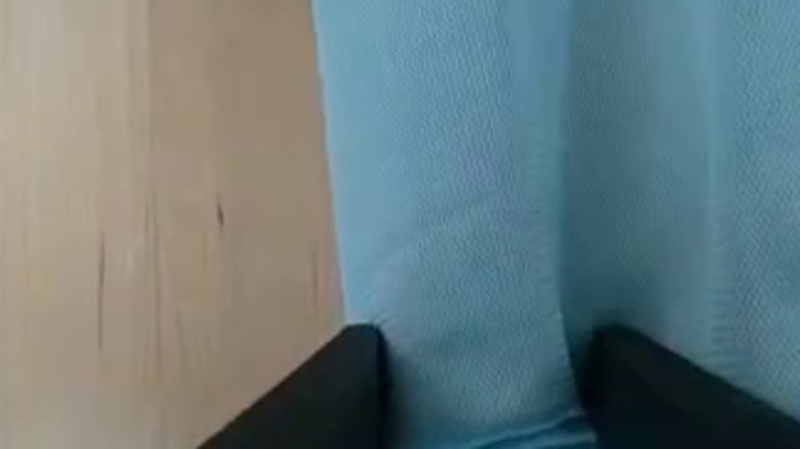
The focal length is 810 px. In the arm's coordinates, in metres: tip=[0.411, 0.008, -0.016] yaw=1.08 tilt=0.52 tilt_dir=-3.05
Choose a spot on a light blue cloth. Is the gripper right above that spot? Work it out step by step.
Light blue cloth: at (617, 155)
Where the gripper would land: (491, 379)
Error right in the image: about 0.018 m
Error up in the image: about 0.031 m
Image right, in the arm's axes = (cos(yaw), sin(yaw)) = (cos(1.08), sin(1.08)) = (0.471, 0.882)
Image up, in the arm's axes = (-sin(yaw), cos(yaw)) = (-0.882, 0.471)
Move = error right * image right + error up * image up = 0.018 * (0.471, 0.882) + 0.031 * (-0.882, 0.471) = (-0.019, 0.030) m
New position = tip + move = (0.411, 0.008) + (-0.019, 0.030) = (0.392, 0.038) m
Distance to move = sqrt((-0.019)^2 + 0.030^2) = 0.036 m
Lined up (within 0.02 m)? 0.036 >= 0.02, so no
